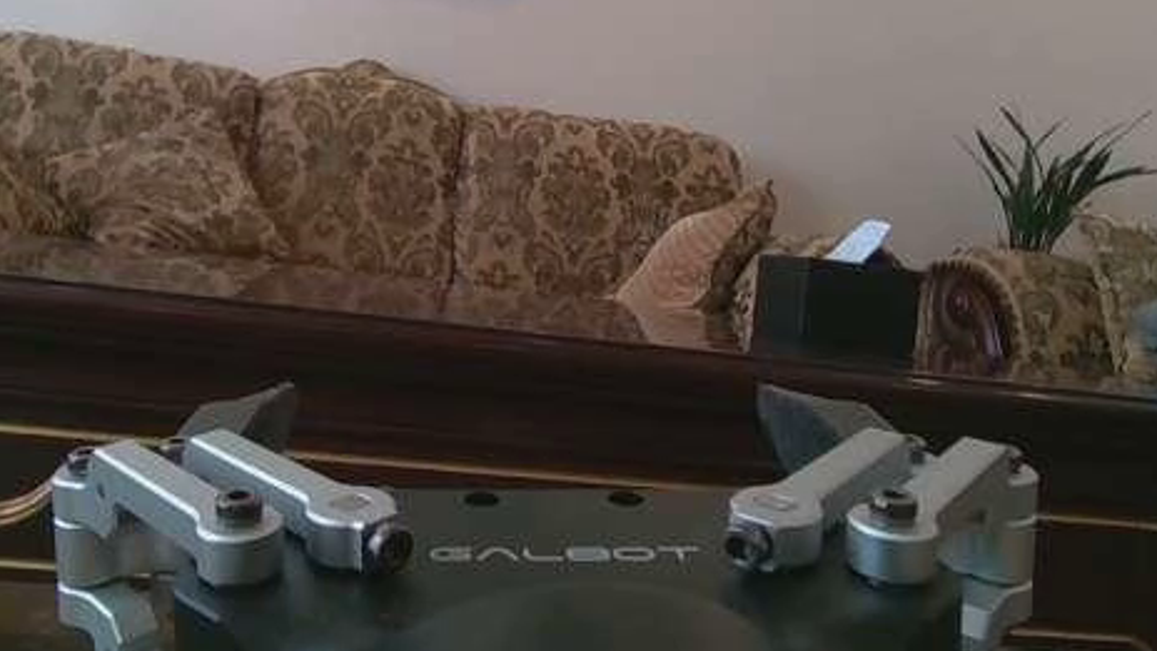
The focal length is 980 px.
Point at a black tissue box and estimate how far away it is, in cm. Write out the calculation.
Pixel: (811, 305)
Opposite edges: (756, 300), (915, 311)
Size in pixels = sqrt((915 - 756)^2 + (311 - 300)^2) = 159 px
Physical size ≈ 15.2 cm
Depth = focal length * physical size / size in pixels = 980 * 15.2 / 159 = 93.7 cm
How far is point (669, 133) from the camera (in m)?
2.59
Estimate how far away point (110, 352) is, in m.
0.65
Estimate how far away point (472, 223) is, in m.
2.44
